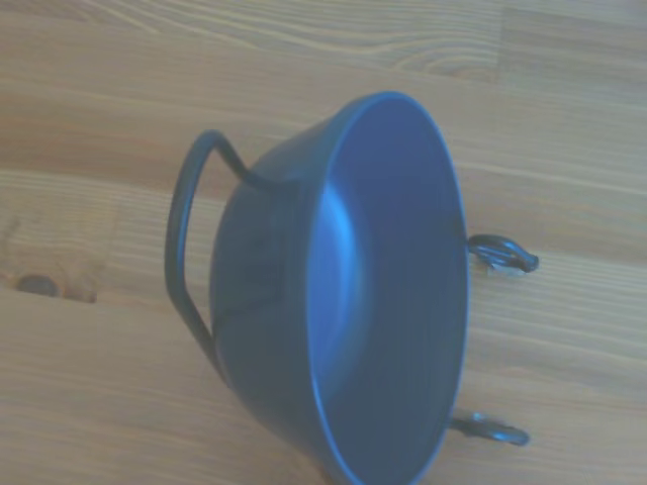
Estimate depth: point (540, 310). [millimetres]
About 272 mm.

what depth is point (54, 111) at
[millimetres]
About 301 mm.

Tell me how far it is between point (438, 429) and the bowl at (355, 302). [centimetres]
About 6.5 cm.

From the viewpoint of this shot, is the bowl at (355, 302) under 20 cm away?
Nope.

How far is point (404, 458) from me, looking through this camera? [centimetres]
About 21.4 cm.

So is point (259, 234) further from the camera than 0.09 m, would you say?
Yep.

